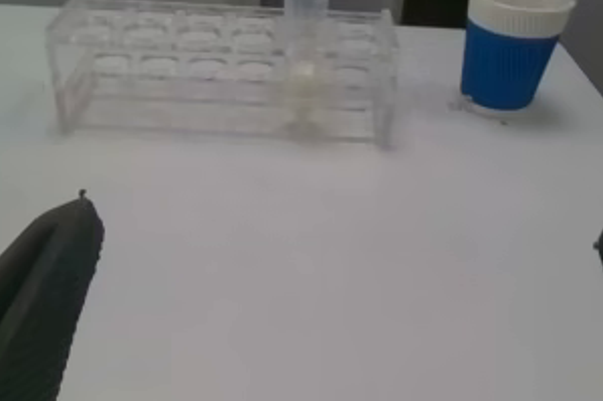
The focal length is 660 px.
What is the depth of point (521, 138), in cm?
49.5
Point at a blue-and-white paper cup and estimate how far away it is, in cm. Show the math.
Pixel: (517, 11)
Edges: (467, 40), (553, 48)
Size in pixels = sqrt((553 - 467)^2 + (48 - 40)^2) = 86 px
Physical size ≈ 6.3 cm
Distance from the camera = focal length * physical size / size in pixels = 660 * 6.3 / 86 = 48.3 cm
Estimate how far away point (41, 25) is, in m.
0.62
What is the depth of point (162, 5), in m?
0.49
